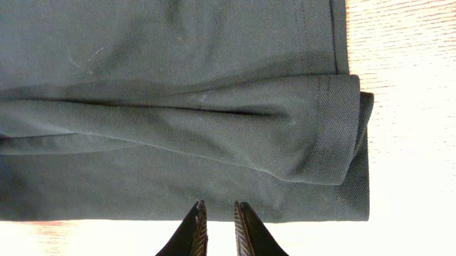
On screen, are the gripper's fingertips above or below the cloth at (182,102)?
below

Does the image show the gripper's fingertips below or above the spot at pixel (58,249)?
above

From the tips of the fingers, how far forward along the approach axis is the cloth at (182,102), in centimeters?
~9.5cm

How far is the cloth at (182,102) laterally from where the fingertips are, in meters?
0.033m left

